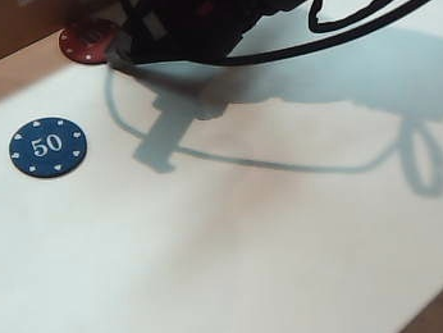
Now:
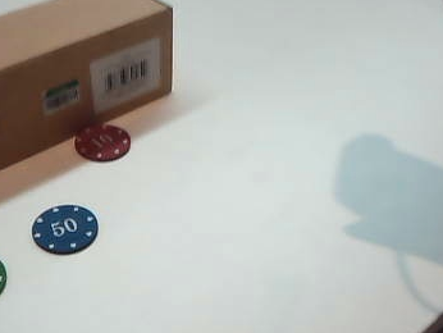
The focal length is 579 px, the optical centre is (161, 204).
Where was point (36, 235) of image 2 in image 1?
[14, 154]
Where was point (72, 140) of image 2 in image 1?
[55, 36]
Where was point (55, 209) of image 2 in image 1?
[36, 123]
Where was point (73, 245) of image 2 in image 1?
[58, 167]
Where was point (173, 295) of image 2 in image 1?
[172, 228]
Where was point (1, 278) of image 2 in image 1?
out of view
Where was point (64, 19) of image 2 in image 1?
out of view
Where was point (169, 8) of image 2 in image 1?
out of view
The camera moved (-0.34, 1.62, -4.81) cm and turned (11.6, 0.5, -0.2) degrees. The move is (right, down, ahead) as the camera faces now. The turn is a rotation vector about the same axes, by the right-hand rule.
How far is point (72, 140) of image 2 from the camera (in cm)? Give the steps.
Same point in image 1: (55, 36)
Lens distortion: small
Without the rotation = (55, 36) rotated by (-11.6, -0.5, 0.2) degrees = (54, 157)
Disparity in x = 54 - 72 = -18 px
Pixels from centre = 54 - 161 = -107 px
Depth = (focal length * move right - pixels from centre * move ahead) / disparity = (579 * (-0.34) - (-107) * (-4.81)) / (-18) = (-196.86 - 514.67) / (-18) = -711.53 / (-18) = 39.5 cm
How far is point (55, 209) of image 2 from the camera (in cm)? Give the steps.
Same point in image 1: (36, 123)
Lens distortion: small
Without the rotation = (36, 123) rotated by (-11.6, -0.5, 0.2) degrees = (32, 240)
Disparity in y = 240 - 209 = 31 px
Pixels from centre = 240 - 204 = 36 px
Depth = (focal length * move down - pixels from centre * move ahead) / disparity = (579 * 1.62 - 36 * (-4.81)) / 31 = (937.98 - (-173.16)) / 31 = 1111.14 / 31 = 35.8 cm
